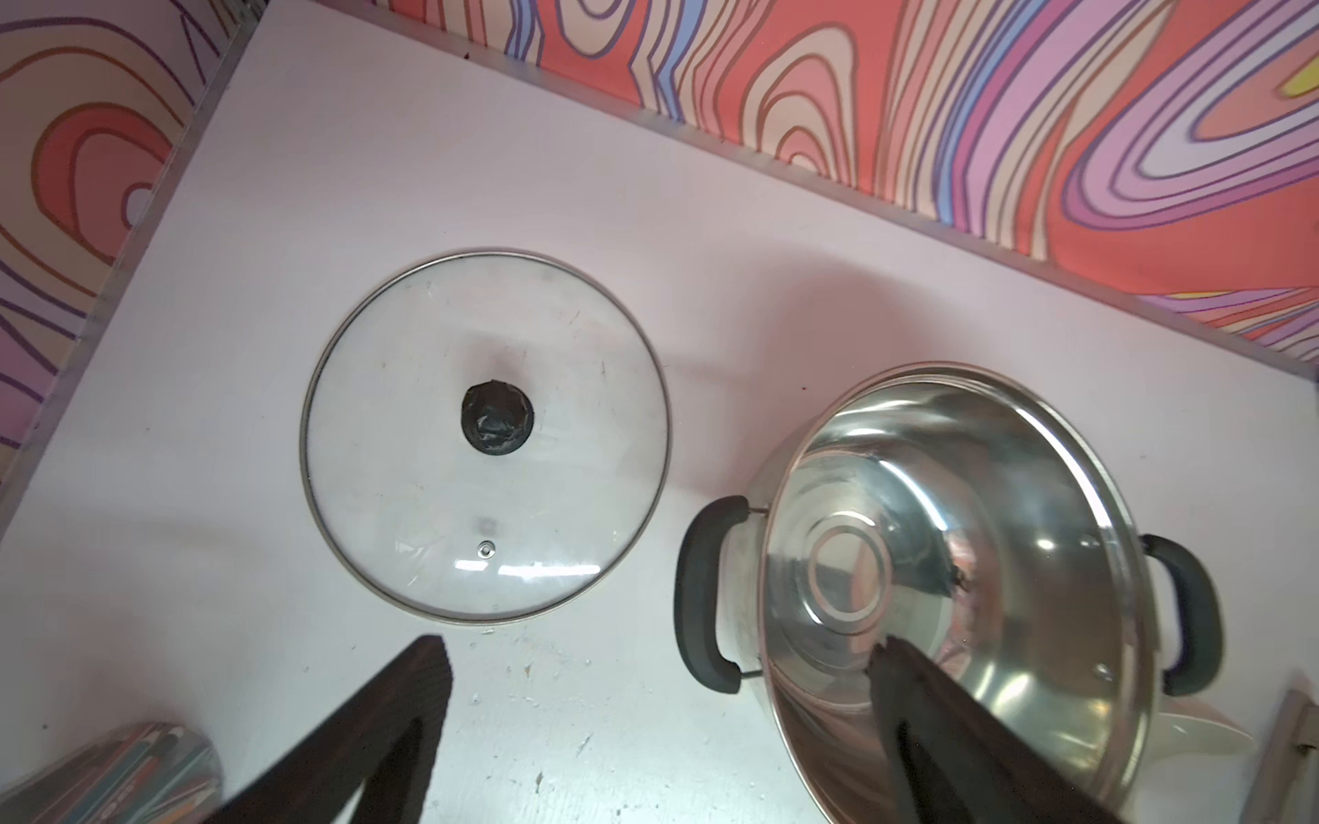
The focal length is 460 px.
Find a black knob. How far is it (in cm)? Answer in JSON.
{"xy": [497, 407], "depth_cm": 28.3}
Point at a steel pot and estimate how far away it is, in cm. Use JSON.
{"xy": [931, 522], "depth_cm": 38.6}
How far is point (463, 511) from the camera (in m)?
0.313
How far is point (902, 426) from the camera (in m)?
0.330
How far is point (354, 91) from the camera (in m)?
0.349
